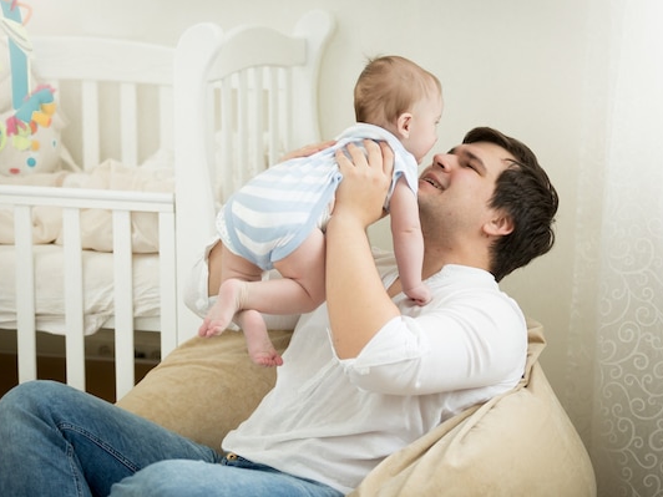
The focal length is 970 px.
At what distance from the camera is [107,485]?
155 cm

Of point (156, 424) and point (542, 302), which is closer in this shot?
point (156, 424)

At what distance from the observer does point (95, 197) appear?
83.6 inches

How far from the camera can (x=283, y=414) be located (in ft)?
5.21

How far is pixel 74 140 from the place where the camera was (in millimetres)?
3147

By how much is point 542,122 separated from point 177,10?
1.20 metres

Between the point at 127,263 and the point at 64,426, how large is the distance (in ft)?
2.27

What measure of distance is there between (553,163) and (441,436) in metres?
1.18

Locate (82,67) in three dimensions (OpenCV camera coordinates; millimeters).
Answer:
(-686, -499, 2690)

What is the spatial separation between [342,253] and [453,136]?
119cm

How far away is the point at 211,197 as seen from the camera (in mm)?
2080

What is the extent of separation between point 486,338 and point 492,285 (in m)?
0.23

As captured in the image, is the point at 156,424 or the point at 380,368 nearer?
the point at 380,368

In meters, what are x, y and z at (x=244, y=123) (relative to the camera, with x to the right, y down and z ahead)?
(-0.21, -0.30, 2.37)

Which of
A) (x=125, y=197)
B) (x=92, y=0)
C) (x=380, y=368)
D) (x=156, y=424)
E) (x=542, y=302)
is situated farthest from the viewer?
(x=92, y=0)

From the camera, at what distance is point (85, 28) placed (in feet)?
10.1

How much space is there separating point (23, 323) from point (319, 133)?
3.21 ft

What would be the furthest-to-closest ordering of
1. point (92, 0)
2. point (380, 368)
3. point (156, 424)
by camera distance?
point (92, 0) → point (156, 424) → point (380, 368)

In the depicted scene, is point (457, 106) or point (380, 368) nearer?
point (380, 368)

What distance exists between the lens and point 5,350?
3.40 metres

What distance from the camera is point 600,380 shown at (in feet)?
6.35

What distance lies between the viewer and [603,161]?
2.06 meters

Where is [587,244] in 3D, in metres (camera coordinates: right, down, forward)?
(0.55, -0.01, 2.08)
